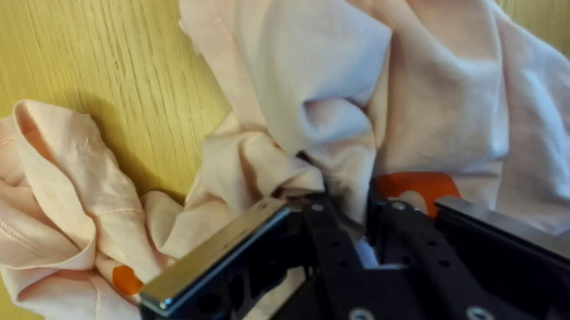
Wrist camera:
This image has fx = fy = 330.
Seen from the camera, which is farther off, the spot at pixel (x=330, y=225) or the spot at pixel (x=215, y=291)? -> That would be the spot at pixel (x=330, y=225).
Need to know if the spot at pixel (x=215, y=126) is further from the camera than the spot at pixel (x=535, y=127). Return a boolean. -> True
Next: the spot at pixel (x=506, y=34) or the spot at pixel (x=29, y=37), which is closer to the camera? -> The spot at pixel (x=506, y=34) is the nearer one.
